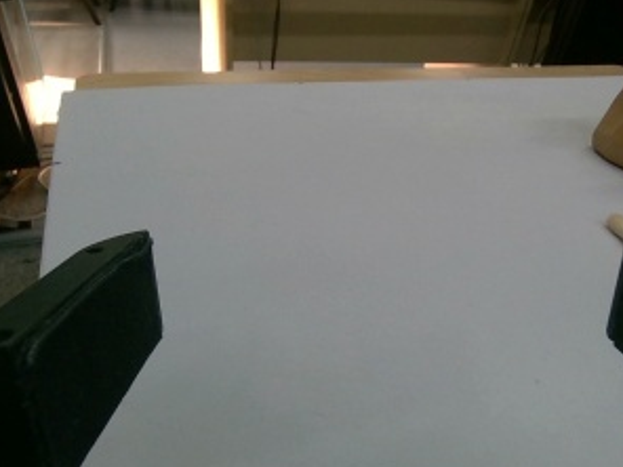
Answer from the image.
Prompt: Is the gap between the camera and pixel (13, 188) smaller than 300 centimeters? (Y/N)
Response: Y

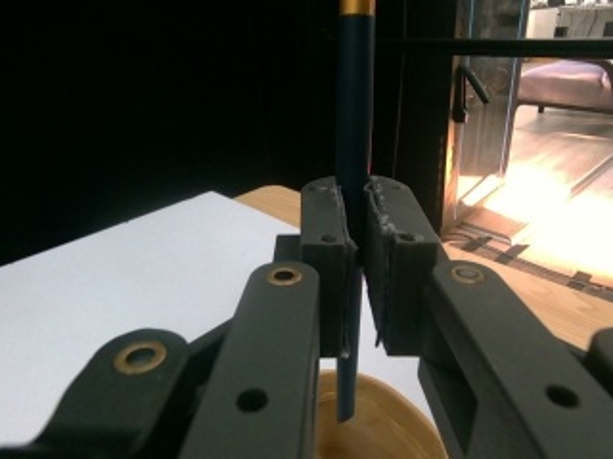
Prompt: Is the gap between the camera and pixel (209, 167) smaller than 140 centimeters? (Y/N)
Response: Y

